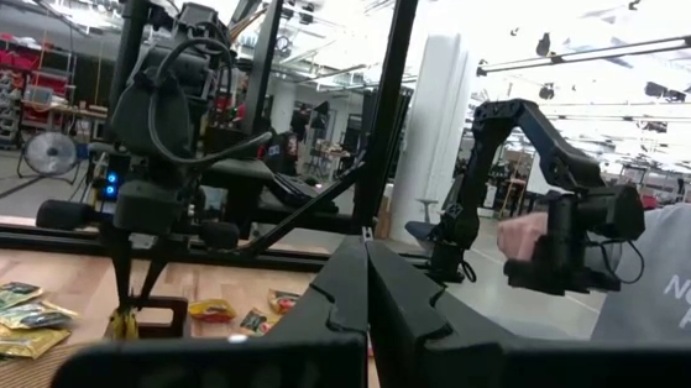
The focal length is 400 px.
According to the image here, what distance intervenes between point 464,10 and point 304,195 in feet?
11.459

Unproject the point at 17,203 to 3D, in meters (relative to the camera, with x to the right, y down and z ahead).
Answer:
(-2.293, 0.065, 2.691)

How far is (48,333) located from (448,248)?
0.745 meters

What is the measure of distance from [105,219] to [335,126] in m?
4.248

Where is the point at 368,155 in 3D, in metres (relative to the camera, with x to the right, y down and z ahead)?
(0.045, -0.078, 0.797)

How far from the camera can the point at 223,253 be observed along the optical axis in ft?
2.419

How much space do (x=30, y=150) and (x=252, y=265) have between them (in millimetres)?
3703

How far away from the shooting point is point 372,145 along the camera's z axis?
794 mm

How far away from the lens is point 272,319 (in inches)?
22.41

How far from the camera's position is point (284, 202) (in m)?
1.067

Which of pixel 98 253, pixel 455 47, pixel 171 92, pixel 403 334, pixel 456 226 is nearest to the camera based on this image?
pixel 403 334

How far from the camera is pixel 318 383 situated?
37 mm

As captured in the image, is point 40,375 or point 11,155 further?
point 11,155

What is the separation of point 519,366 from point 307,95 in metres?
4.822

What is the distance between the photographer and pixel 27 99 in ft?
12.953

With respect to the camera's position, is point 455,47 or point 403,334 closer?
point 403,334

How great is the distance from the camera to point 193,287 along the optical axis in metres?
0.619

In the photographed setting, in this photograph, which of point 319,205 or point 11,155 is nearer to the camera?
point 319,205

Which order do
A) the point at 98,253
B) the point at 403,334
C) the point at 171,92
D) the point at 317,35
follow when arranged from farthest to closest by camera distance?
1. the point at 317,35
2. the point at 98,253
3. the point at 171,92
4. the point at 403,334

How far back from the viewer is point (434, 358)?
57 mm

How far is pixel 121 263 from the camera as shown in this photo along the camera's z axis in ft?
1.276

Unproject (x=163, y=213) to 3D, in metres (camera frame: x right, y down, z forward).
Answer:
(-0.159, 0.017, 0.343)

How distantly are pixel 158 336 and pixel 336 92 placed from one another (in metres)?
4.522
